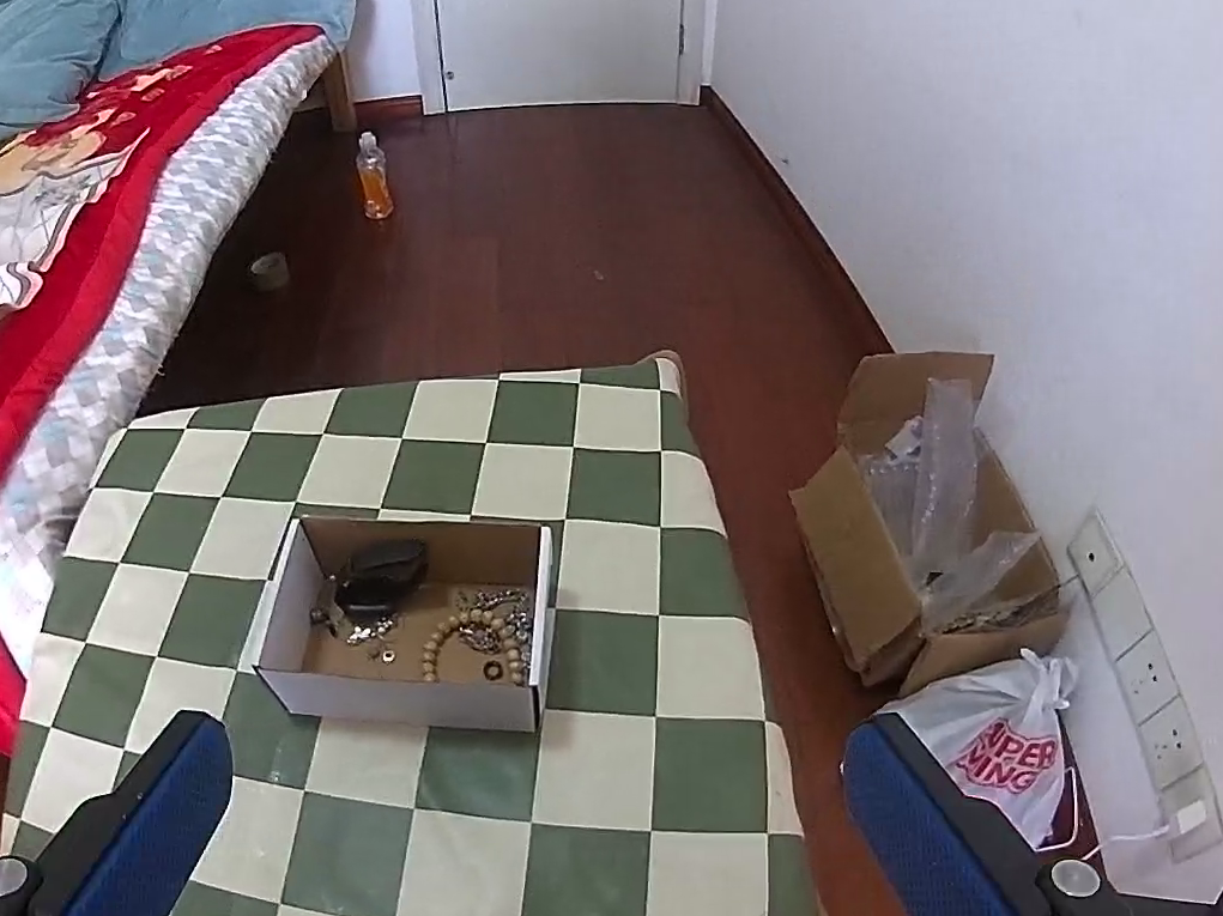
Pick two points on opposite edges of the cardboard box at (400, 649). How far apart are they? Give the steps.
Actual size ~ 13.3 cm
Endpoints: (396, 724), (409, 523)
Size in the image = sqrt((409 - 396)**2 + (724 - 523)**2) = 201 px
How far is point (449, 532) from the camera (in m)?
0.484
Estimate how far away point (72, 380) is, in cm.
67.8
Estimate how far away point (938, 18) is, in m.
0.839
